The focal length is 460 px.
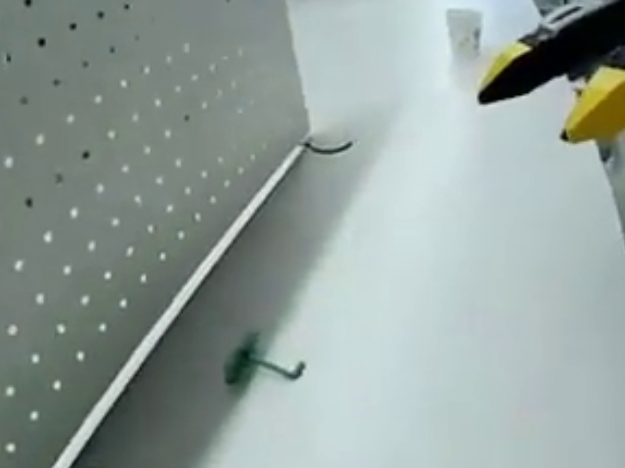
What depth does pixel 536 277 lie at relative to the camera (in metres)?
0.324

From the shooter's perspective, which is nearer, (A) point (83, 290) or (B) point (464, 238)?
(A) point (83, 290)

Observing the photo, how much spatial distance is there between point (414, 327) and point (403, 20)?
105.7 centimetres

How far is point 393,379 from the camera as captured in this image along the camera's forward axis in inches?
10.84

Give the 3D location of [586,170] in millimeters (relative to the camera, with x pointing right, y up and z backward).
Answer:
(296, 74, -432)

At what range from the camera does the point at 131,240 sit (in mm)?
305

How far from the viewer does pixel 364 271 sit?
361 millimetres

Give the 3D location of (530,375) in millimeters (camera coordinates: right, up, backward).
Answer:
(138, -86, -257)

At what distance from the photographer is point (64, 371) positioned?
0.821 feet

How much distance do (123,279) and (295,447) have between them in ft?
0.530

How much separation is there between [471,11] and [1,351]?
0.886 meters

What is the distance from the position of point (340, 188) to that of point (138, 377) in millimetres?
270

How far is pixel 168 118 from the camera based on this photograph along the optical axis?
32.8cm

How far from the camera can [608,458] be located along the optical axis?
0.199 m

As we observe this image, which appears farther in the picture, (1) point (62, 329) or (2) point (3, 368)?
(1) point (62, 329)

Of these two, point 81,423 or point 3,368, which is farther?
point 81,423

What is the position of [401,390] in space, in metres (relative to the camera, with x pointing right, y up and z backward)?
(0.056, -0.095, -0.268)

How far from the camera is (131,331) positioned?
0.308 m

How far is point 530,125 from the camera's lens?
53.0 cm

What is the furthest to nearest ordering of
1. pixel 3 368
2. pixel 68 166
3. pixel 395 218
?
1. pixel 395 218
2. pixel 68 166
3. pixel 3 368

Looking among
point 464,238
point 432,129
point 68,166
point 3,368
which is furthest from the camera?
point 432,129

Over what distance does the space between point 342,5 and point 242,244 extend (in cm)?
135.0

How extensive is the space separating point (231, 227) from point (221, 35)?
0.583ft
